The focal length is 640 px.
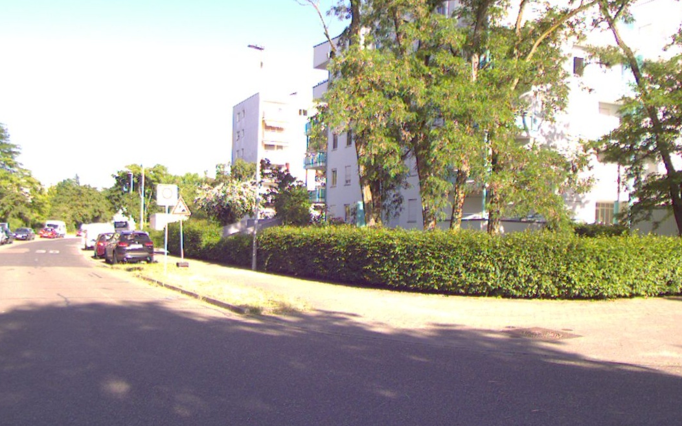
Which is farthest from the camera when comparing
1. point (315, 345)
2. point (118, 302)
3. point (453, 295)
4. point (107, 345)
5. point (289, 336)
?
point (453, 295)

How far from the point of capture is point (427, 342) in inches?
384

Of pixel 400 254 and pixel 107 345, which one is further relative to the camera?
pixel 400 254

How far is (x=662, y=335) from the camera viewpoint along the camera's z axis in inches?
436

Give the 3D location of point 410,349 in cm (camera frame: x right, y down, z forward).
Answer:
(95, 183, 890)

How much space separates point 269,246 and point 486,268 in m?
10.1

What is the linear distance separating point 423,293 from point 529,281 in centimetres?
255

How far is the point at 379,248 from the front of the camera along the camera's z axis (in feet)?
57.5

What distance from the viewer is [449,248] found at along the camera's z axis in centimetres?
1610

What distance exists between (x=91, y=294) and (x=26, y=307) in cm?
259

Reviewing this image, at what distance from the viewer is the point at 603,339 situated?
10.4m

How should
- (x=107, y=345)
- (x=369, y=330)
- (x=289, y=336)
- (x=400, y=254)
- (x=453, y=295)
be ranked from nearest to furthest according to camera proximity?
(x=107, y=345) → (x=289, y=336) → (x=369, y=330) → (x=453, y=295) → (x=400, y=254)

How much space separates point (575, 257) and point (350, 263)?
6.17 metres

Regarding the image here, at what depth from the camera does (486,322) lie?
11.7 m

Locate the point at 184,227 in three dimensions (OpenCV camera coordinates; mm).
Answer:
(-8651, 786, 34634)

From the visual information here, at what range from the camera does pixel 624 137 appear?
2713 cm

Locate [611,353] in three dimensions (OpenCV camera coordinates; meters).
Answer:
(3.87, 1.96, 9.46)

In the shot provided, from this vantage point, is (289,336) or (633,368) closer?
(633,368)

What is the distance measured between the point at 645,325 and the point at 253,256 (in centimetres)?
1614

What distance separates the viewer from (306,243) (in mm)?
21127

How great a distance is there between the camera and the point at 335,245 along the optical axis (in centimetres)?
1926

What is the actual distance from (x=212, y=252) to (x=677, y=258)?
2087cm

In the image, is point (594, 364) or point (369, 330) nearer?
point (594, 364)
